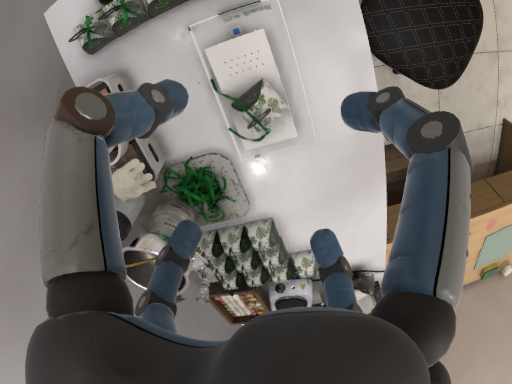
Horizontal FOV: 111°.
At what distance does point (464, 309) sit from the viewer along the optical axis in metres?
0.882

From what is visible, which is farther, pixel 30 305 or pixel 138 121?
pixel 30 305

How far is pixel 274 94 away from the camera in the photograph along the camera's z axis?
39.1cm

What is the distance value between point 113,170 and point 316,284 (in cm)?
63.8

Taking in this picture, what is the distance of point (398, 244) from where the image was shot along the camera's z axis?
6.1 cm

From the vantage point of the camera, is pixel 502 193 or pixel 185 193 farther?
pixel 502 193

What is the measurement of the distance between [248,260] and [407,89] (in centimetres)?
107.4

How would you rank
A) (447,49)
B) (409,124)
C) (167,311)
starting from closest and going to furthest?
(409,124) → (167,311) → (447,49)

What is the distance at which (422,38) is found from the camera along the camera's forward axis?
544 mm

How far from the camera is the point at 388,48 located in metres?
0.583

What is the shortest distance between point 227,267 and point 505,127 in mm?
1705

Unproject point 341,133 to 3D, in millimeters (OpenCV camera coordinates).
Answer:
(160, -109, 467)

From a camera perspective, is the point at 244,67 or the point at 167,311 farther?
the point at 244,67

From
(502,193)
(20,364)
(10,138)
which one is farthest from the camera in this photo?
(502,193)

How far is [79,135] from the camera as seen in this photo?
6.4cm

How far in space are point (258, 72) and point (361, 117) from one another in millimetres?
308

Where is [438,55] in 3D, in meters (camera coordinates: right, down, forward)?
(0.530, -0.396, 0.564)

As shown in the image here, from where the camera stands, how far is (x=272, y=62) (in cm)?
37.4

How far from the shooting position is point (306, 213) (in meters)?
0.587

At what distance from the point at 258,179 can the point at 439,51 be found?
2.130 feet

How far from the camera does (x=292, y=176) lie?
53.0cm

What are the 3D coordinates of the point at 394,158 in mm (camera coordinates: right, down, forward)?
(657, -159, 1125)

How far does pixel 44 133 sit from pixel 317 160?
0.591m
